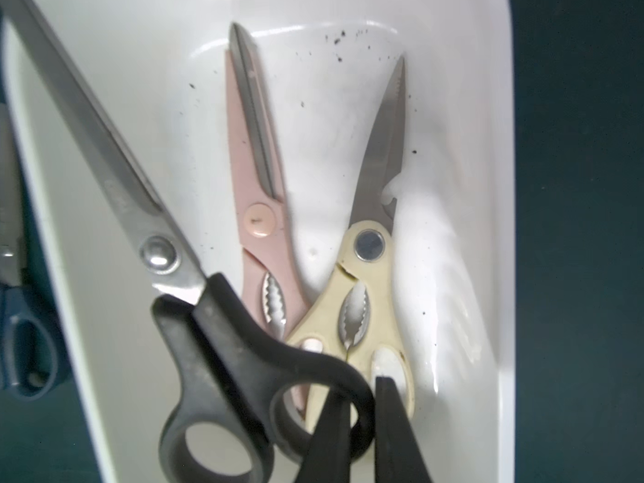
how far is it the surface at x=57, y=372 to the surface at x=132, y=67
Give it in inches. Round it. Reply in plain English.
In the real scene, the surface at x=57, y=372 and the surface at x=132, y=67 are separated by 7 in, point to point.
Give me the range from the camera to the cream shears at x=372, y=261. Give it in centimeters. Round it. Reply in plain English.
From the lens, the cream shears at x=372, y=261 is about 15 cm away.
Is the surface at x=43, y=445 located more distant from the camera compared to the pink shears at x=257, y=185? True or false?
true
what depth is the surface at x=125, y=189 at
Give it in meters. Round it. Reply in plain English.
Relative to the camera, the surface at x=125, y=189 sits at a depth of 0.08 m.
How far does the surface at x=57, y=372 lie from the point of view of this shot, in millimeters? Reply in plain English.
From the lens, the surface at x=57, y=372 is about 217 mm away.
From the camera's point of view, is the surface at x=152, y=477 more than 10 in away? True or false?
false
